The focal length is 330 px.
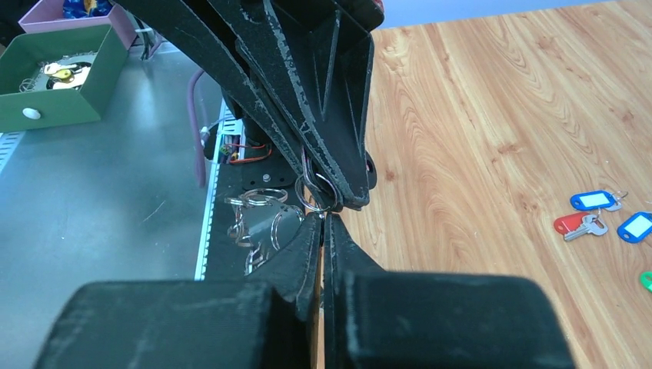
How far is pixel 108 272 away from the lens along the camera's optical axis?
0.40 metres

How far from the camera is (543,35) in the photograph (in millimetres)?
579

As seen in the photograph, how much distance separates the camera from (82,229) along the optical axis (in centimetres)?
43.4

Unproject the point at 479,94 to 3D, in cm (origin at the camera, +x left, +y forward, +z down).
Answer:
(-24.5, 51.2, -13.8)

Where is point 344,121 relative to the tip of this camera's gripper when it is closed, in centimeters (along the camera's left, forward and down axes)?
(-1.5, -0.9, -4.4)

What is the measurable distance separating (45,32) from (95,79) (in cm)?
18.8

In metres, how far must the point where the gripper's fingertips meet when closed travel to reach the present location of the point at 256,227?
0.27

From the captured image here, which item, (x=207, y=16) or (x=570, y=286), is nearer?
(x=207, y=16)

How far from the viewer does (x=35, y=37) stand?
0.61 m

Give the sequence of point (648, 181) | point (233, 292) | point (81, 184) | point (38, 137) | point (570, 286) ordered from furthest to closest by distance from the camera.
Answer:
point (38, 137) > point (81, 184) > point (648, 181) > point (570, 286) > point (233, 292)

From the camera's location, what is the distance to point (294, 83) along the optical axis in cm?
11.5

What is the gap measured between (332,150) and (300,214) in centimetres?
29.4

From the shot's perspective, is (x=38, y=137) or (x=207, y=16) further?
(x=38, y=137)

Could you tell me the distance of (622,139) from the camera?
0.44m

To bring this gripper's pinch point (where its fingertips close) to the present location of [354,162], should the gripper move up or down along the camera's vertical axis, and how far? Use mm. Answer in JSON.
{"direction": "up", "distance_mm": 26}

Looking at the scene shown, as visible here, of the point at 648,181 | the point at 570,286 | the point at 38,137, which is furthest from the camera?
the point at 38,137

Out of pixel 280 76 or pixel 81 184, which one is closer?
pixel 280 76

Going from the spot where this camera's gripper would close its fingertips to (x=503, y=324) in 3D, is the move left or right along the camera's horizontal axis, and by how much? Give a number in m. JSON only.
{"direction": "right", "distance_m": 0.023}

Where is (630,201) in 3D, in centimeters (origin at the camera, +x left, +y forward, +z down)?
(-36.7, 38.9, 2.2)

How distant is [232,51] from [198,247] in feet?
1.09

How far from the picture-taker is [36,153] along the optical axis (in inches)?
20.53

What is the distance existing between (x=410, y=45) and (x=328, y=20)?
0.52 meters

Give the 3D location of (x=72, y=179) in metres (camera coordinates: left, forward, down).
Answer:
(0.371, 0.484, -0.005)

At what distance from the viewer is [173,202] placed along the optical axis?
1.460 ft

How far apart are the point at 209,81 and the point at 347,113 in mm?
510

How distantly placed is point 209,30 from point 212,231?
33.3 cm

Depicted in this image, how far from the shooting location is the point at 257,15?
107mm
